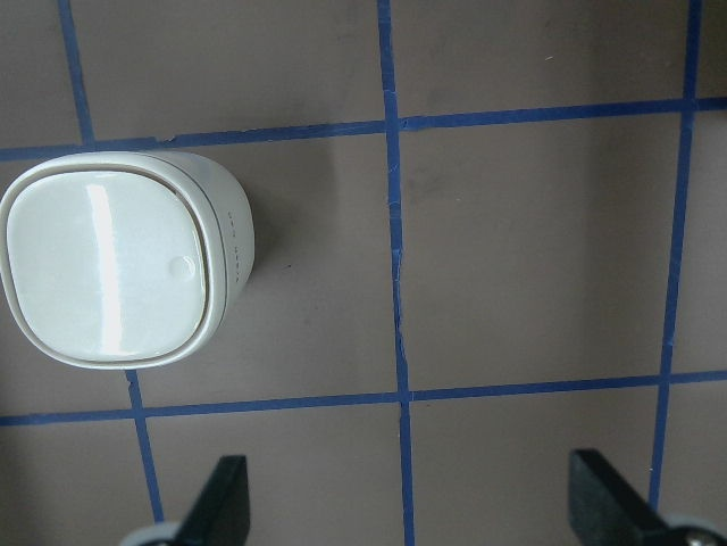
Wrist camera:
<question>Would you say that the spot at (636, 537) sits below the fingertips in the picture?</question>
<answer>Yes.</answer>
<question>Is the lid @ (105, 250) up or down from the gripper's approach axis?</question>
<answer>It's up in the gripper's frame.</answer>
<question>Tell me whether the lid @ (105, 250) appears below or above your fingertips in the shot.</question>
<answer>The lid @ (105, 250) appears above the fingertips in the shot.</answer>
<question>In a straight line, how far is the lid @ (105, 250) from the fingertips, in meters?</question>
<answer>My estimate: 0.222 m.</answer>
